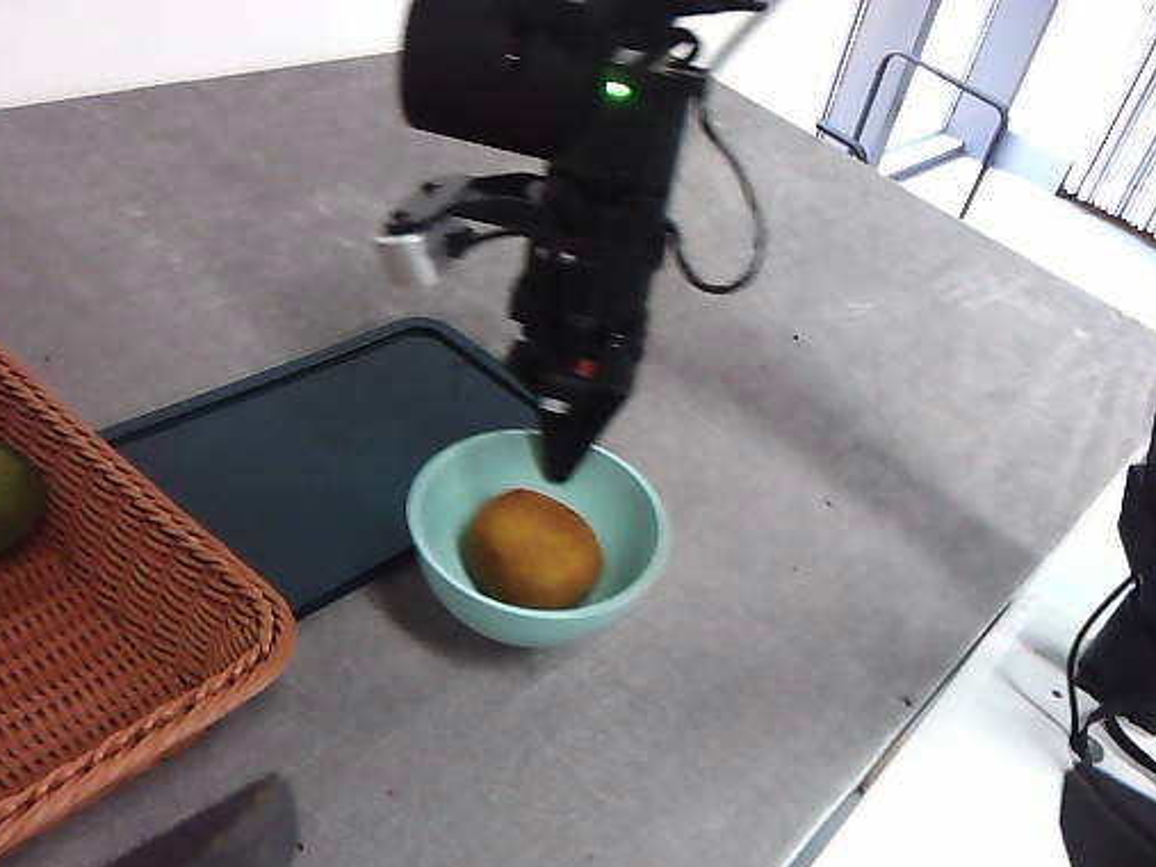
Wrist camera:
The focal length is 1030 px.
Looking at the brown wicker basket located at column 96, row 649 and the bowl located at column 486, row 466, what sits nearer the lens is the brown wicker basket.
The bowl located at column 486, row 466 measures 0.128 m across.
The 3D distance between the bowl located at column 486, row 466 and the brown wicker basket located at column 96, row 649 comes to 0.199 m.
